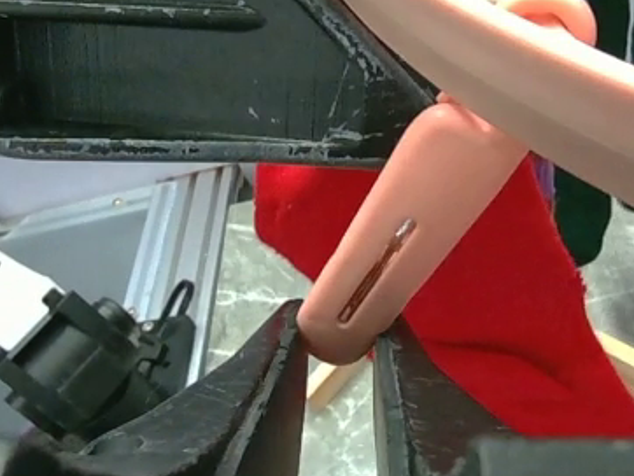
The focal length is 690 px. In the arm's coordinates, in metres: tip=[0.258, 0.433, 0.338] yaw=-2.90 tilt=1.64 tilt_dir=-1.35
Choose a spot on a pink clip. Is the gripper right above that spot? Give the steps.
Pink clip: pixel (394, 245)
Going straight down, the gripper lands at: (339, 317)
Gap right in the image: about 0.020 m
Gap up in the image: about -0.014 m, ignoring height (the point only appears above the landing spot because of the viewpoint)
Image right, in the arm's axes = (cos(yaw), sin(yaw)) = (cos(-2.90), sin(-2.90)) = (-0.971, -0.239)
Image up, in the arm's axes = (-sin(yaw), cos(yaw)) = (0.239, -0.971)
Move = gap right * image right + gap up * image up = 0.020 * (-0.971, -0.239) + (-0.014) * (0.239, -0.971) = (-0.023, 0.009) m
New position = tip + move = (0.258, 0.433) + (-0.023, 0.009) = (0.235, 0.442) m
Distance to move = sqrt((-0.023)^2 + 0.009^2) = 0.025 m
Lined up (within 0.02 m)? 0.025 >= 0.02, so no
